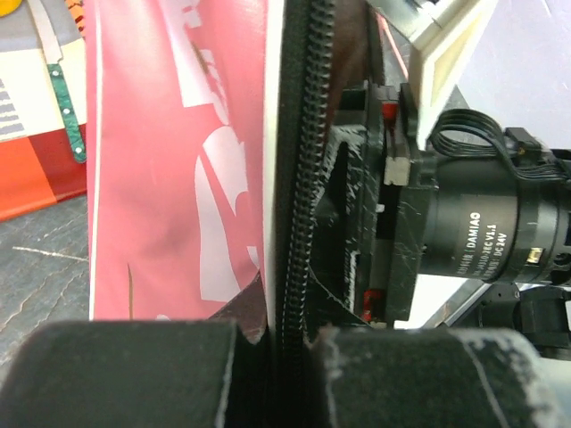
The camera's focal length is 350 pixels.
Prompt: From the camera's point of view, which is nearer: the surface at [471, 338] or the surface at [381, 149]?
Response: The surface at [471, 338]

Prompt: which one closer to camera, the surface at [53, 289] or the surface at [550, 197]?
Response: The surface at [550, 197]

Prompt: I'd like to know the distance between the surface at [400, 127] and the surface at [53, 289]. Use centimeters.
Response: 35.4 centimetres

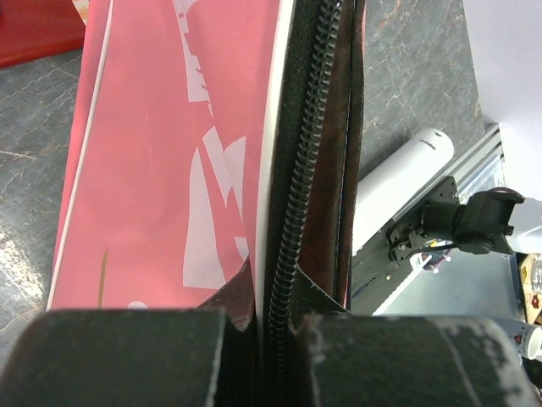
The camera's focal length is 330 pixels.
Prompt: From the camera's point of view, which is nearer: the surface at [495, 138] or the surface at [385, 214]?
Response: The surface at [385, 214]

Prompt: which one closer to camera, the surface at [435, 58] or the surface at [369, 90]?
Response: The surface at [369, 90]

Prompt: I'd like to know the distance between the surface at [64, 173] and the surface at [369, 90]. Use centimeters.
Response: 39.8 centimetres

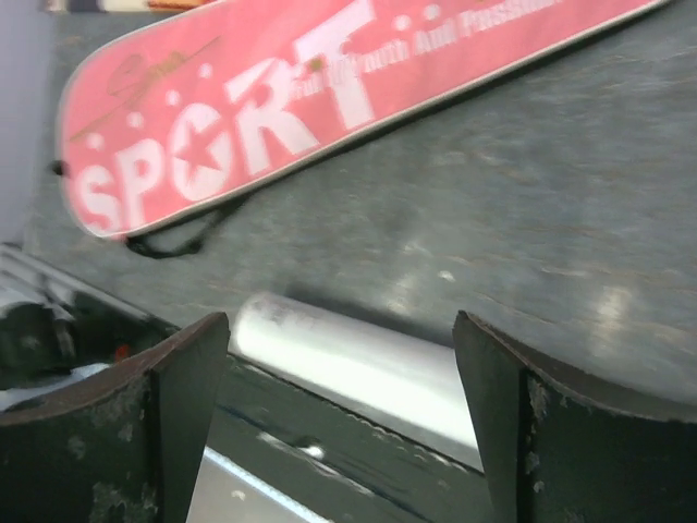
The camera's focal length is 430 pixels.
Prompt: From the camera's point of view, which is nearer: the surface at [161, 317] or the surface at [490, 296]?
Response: The surface at [490, 296]

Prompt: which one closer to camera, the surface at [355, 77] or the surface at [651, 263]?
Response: The surface at [651, 263]

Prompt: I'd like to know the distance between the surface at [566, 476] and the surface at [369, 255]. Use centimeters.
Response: 32.1 centimetres

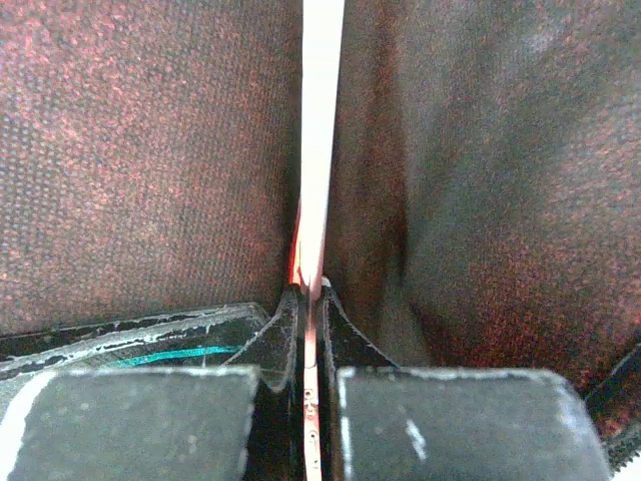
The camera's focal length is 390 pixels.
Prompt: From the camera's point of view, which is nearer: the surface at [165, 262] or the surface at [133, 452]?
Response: The surface at [133, 452]

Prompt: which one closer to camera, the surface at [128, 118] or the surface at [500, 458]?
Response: The surface at [500, 458]

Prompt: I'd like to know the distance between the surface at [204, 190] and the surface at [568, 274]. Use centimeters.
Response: 9.3 centimetres

